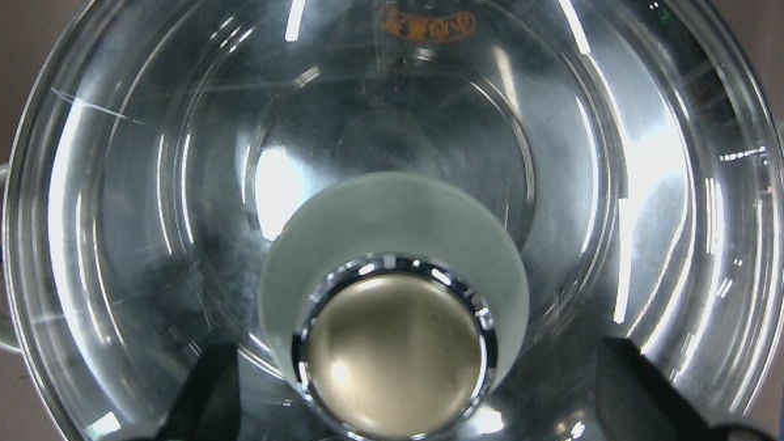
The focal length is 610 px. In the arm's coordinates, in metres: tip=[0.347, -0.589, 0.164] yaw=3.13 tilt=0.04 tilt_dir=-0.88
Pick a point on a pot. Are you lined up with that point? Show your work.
Pot: at (334, 106)
Going straight down, the gripper lands at: (412, 355)
Offset right in the image ≈ -0.029 m
Offset up in the image ≈ 0.063 m
Image right, in the arm's axes = (cos(yaw), sin(yaw)) = (cos(3.13), sin(3.13)) = (-1.000, 0.012)
Image up, in the arm's axes = (-sin(yaw), cos(yaw)) = (-0.012, -1.000)
Move = offset right × image right + offset up × image up = -0.029 × (-1.000, 0.012) + 0.063 × (-0.012, -1.000) = (0.028, -0.063) m
Goal = tip + move = (0.347, -0.589) + (0.028, -0.063) = (0.375, -0.652) m
Length of the move = √(0.028² + (-0.063)²) = 0.069 m
Lined up (within 0.02 m)? 0.069 ≥ 0.02, so no
